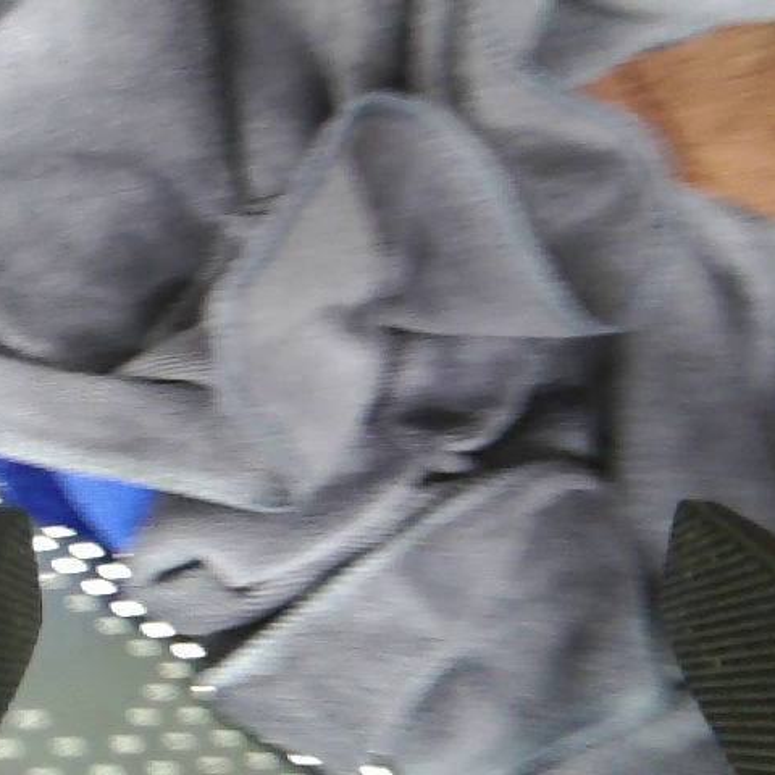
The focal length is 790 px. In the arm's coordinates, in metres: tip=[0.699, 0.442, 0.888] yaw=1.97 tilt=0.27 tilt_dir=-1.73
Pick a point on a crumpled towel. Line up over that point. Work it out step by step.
Crumpled towel: at (368, 323)
Going straight down, the gripper lands at: (430, 389)
Error right in the picture ≈ -0.014 m
Error up in the picture ≈ 0.021 m
Picture right, in the arm's axes = (cos(yaw), sin(yaw)) = (cos(1.97), sin(1.97)) = (-0.389, 0.921)
Picture up, in the arm's axes = (-sin(yaw), cos(yaw)) = (-0.921, -0.389)
Move = error right × picture right + error up × picture up = -0.014 × (-0.389, 0.921) + 0.021 × (-0.921, -0.389) = (-0.014, -0.021) m
Goal = tip + move = (0.699, 0.442) + (-0.014, -0.021) = (0.685, 0.421) m
Length of the move = √((-0.014)² + (-0.021)²) = 0.025 m
Lined up already (within 0.02 m)? 0.025 ≥ 0.02, so no
